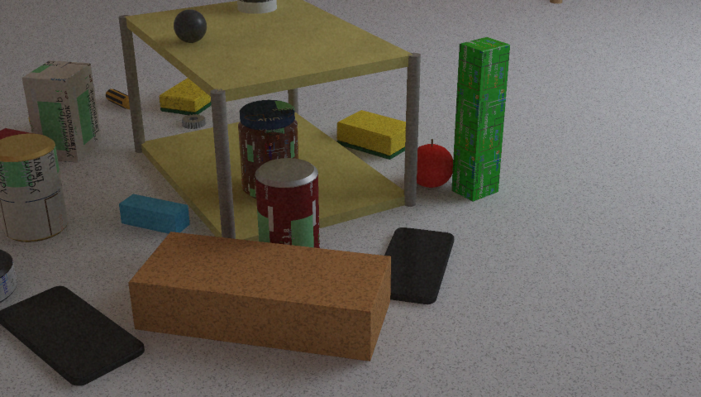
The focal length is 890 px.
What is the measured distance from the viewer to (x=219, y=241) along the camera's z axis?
92.6cm

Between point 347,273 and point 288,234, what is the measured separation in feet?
0.30

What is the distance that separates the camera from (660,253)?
1.01 meters

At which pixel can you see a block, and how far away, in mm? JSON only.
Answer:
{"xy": [154, 213], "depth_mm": 1051}

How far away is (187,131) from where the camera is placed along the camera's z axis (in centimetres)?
133.4

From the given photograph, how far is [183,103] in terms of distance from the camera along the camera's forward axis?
1.39m

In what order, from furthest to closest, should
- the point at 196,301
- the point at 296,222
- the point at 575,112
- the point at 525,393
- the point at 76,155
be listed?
the point at 575,112, the point at 76,155, the point at 296,222, the point at 196,301, the point at 525,393

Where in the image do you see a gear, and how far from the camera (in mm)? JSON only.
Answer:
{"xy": [193, 121], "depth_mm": 1342}

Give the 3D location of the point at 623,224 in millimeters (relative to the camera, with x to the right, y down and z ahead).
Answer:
(331, 32, 1071)

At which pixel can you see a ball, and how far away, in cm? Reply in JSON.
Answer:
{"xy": [190, 26], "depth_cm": 105.1}

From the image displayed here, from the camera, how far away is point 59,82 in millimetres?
1183

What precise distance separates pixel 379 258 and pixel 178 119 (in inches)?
23.50

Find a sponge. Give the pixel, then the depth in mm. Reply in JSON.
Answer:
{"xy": [184, 99], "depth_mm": 1383}

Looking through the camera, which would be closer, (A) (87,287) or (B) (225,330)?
(B) (225,330)

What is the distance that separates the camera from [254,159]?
1073 millimetres

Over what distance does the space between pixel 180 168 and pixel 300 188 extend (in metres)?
0.33

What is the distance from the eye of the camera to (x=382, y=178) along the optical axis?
115.8cm

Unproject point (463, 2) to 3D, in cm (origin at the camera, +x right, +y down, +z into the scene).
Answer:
(25.4, -44.1, 199.5)

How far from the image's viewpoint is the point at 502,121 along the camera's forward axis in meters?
1.10

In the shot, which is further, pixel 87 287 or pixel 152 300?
pixel 87 287

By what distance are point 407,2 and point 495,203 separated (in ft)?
3.26
